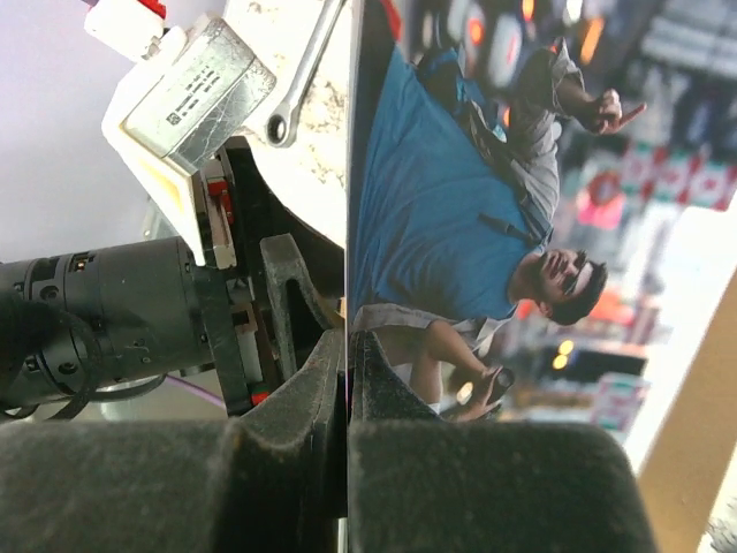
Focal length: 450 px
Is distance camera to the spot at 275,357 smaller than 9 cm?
No

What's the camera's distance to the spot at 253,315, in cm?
About 18.3 cm

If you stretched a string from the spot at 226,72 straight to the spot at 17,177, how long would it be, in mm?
About 528 mm

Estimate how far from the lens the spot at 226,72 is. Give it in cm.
About 13.3 cm

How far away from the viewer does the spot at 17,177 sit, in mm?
About 513 mm

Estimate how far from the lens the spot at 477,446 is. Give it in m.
About 0.032 m

